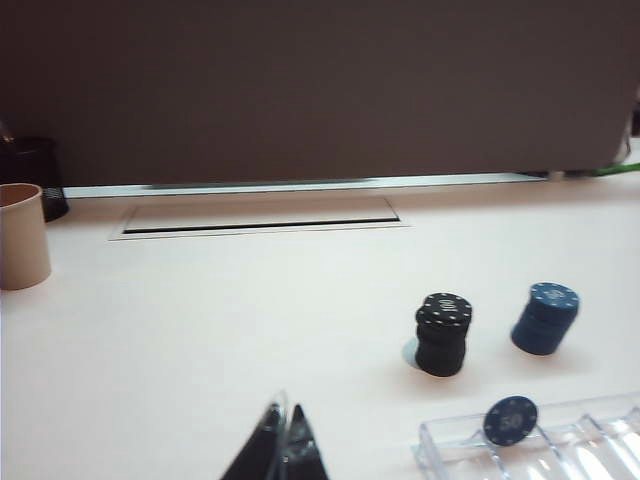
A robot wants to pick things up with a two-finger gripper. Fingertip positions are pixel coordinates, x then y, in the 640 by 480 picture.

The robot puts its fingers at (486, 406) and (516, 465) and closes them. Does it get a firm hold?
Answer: Yes

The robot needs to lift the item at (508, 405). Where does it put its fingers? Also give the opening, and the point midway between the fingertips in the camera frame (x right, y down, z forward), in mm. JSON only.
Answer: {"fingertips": [[453, 446], [551, 419]], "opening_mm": 77, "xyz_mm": [118, 128, 306]}

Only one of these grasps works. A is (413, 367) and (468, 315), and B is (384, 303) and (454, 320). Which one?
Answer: A

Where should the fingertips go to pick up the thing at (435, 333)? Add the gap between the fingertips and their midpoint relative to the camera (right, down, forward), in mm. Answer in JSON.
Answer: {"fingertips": [[400, 329], [480, 346]], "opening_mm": 64, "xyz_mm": [91, 79, 370]}

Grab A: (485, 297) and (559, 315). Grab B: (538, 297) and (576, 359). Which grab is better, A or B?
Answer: B

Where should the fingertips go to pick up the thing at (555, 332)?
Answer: [[506, 312], [585, 337]]

